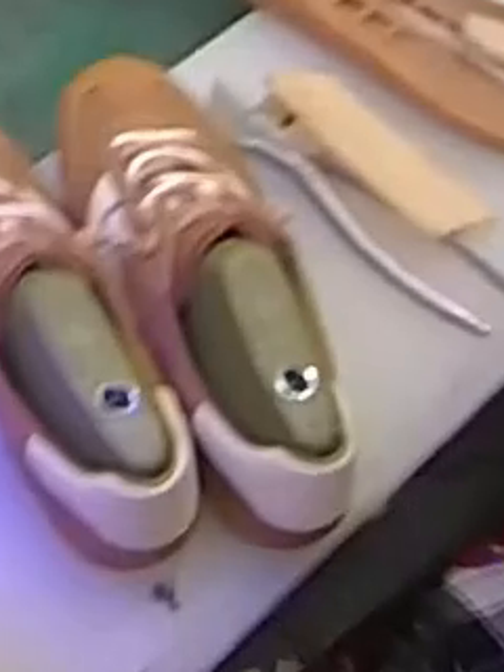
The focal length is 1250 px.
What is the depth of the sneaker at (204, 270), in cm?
56.0
